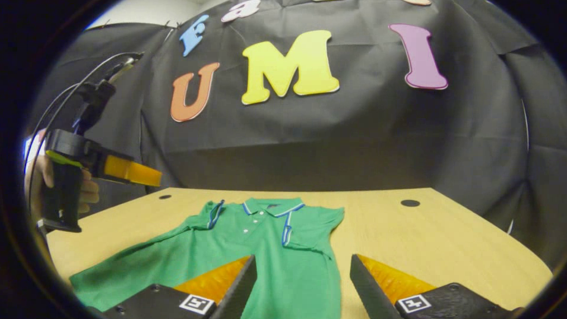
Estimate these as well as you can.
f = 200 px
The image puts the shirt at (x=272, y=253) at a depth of 271 millimeters.
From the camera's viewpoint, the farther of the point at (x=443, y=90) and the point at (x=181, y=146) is the point at (x=181, y=146).
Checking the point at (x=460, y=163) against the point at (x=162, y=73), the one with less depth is the point at (x=460, y=163).
